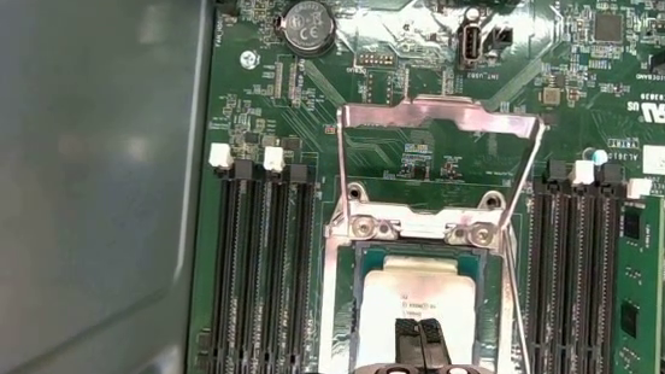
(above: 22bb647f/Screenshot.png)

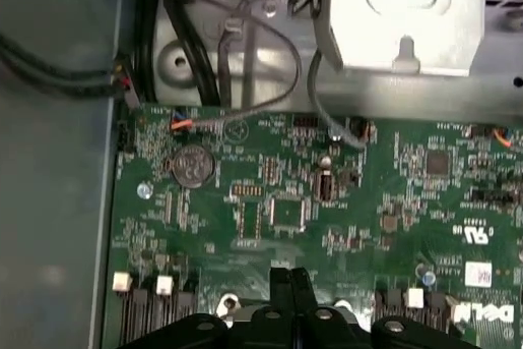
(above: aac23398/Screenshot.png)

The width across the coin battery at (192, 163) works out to 2.1 centimeters.
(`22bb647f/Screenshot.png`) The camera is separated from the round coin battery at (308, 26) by 19.1 centimeters.
